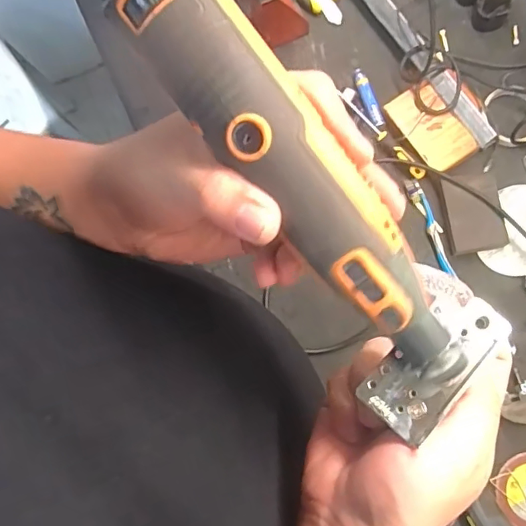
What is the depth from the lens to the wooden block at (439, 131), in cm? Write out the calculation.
Edges: (407, 90), (457, 165)
Actual span across the line of sight ≈ 12.2 cm
Apparent span = √((457 - 407)² + (165 - 90)²) = 90 px
Focal length ≈ 520 px
Distance = focal length × actual span / apparent span = 520 × 12.2 / 90 = 70.5 cm
